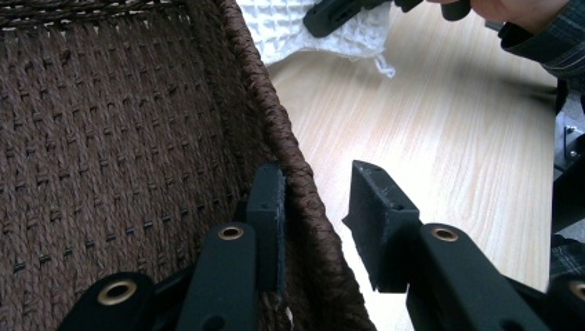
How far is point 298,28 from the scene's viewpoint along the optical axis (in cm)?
22.8

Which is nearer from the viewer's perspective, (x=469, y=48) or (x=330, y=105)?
(x=330, y=105)

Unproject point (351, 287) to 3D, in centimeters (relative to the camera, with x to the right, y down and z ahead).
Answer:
(1.6, 3.3, 8.2)

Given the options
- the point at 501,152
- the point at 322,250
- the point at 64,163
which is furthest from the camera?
the point at 501,152

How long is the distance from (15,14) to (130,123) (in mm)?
119

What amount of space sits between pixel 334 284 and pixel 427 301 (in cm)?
2.4

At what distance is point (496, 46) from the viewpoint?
33.8cm

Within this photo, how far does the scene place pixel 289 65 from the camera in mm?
282

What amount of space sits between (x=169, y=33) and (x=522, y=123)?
337mm

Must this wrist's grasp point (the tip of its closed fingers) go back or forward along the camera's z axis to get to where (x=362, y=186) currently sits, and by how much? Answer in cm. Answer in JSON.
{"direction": "back", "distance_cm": 2.0}

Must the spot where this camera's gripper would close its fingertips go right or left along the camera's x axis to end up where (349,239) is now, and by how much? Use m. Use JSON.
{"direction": "right", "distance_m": 0.031}

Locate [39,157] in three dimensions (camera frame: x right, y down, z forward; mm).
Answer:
(-161, -5, 188)

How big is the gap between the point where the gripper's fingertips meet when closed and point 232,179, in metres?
0.107

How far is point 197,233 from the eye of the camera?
188 mm

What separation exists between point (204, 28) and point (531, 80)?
33.7 cm

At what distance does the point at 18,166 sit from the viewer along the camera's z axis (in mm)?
184

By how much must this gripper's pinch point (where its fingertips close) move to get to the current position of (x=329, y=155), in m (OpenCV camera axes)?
(0.020, -0.016, 0.130)

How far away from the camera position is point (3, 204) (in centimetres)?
17.3

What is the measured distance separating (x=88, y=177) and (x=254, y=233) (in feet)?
0.557

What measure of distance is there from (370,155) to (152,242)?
0.174m

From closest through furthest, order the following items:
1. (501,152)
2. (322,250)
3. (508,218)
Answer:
(322,250) < (508,218) < (501,152)

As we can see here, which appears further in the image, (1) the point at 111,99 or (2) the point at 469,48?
(2) the point at 469,48

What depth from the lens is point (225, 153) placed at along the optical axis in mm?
214

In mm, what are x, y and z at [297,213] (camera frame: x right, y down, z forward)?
(2, 15, 96)

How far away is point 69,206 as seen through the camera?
18.0 centimetres

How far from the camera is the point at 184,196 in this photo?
19.6cm

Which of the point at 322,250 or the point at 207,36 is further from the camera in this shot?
the point at 207,36
